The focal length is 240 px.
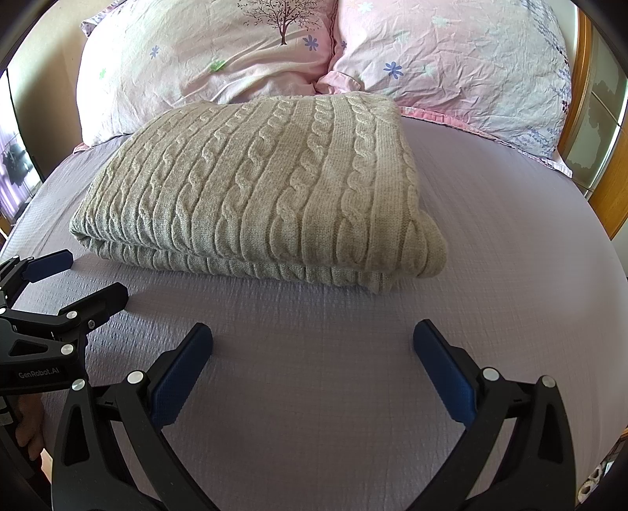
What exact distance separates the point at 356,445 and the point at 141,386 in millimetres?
82

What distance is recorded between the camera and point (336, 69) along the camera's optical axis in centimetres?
25.3

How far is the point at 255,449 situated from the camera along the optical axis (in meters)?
0.072

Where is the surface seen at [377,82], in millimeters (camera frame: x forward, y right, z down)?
(245, 84, -226)

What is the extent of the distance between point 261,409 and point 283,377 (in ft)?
0.058

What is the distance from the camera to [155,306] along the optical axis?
4.42 inches

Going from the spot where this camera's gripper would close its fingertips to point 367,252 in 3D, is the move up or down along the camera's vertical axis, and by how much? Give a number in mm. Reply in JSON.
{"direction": "up", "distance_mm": 38}

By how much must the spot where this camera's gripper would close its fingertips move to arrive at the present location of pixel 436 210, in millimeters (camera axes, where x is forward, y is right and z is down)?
(32, 91, -71)

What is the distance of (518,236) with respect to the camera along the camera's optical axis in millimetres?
147

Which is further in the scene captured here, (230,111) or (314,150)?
(230,111)

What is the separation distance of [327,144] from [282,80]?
0.729 feet

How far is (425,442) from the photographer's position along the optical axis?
0.232ft

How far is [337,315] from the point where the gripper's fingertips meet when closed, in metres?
0.022

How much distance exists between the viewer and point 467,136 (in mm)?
268

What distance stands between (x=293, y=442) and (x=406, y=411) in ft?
0.161

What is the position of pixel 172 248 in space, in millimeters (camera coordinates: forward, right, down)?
(102, -69, -4)

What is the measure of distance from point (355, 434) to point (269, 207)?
9.9 cm

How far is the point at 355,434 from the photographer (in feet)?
0.251

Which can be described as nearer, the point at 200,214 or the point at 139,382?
the point at 139,382

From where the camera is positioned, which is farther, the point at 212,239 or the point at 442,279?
the point at 442,279

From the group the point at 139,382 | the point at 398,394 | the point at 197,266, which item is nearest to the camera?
the point at 139,382

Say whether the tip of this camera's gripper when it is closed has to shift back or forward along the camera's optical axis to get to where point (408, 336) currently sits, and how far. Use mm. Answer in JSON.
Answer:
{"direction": "back", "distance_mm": 26}

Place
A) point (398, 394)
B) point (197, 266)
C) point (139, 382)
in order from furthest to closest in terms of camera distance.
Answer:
point (197, 266) → point (398, 394) → point (139, 382)

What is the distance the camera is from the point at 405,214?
0.268ft

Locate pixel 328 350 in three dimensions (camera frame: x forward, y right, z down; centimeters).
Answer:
(10.1, 0.7, 4.2)

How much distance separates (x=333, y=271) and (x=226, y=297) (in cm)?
5.7

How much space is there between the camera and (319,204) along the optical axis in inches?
3.47
